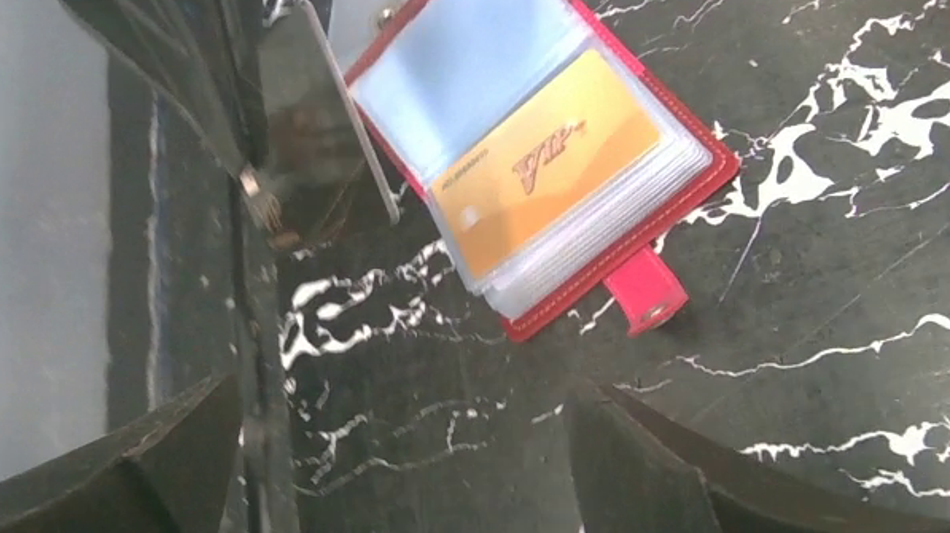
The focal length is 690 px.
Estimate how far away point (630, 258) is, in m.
0.254
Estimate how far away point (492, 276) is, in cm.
26.6
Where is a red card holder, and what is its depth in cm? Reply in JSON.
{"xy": [626, 266], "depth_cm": 25.5}
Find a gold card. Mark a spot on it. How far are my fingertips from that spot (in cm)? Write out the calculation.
Where the fingertips would meet: at (401, 390), depth ≈ 14.9 cm
Gold card: at (580, 131), depth ≈ 25.8 cm
Forward = object depth − fingertip depth = 25.8 − 14.9 = 10.9 cm
Right of the fingertips ≈ 6.5 cm
Down from the fingertips ≈ -8.3 cm
Straight-line distance = √(forward² + right² + down²) = √(10.9² + 6.5² + (-8.3)²) = 15.2 cm
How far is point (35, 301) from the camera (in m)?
0.524
